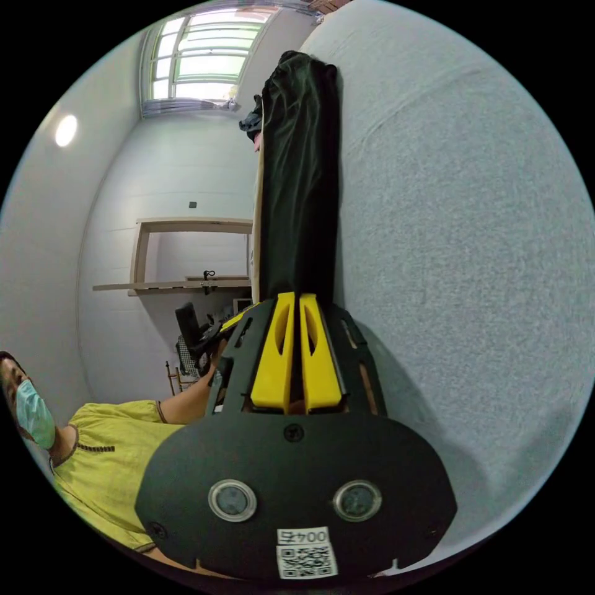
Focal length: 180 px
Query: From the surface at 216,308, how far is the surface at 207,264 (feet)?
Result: 3.5 feet
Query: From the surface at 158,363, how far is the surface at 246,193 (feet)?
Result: 12.4 feet
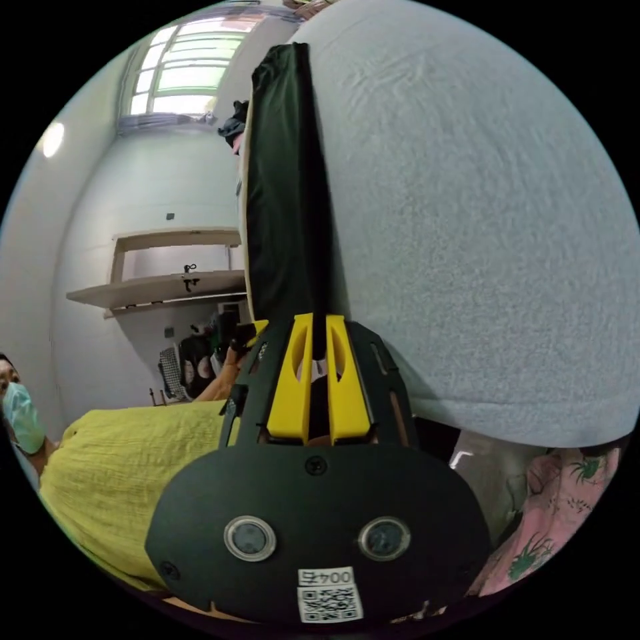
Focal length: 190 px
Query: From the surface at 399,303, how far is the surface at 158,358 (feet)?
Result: 11.0 feet
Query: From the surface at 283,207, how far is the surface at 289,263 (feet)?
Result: 0.5 feet
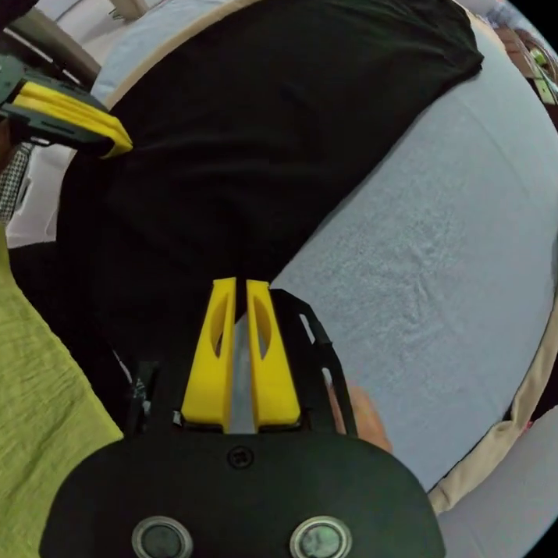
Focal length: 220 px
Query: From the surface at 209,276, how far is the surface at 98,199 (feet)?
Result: 0.8 feet
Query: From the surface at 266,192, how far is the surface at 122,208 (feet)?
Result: 0.8 feet
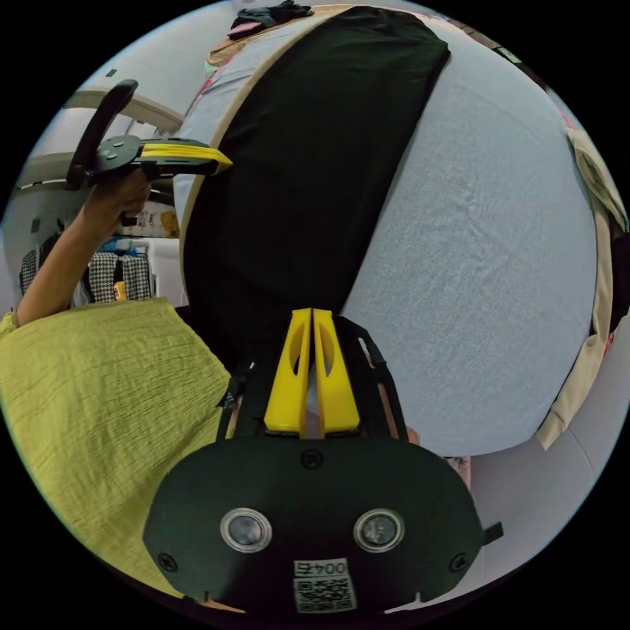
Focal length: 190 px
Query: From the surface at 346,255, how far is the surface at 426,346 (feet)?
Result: 0.8 feet
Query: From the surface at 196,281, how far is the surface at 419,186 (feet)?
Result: 1.7 feet
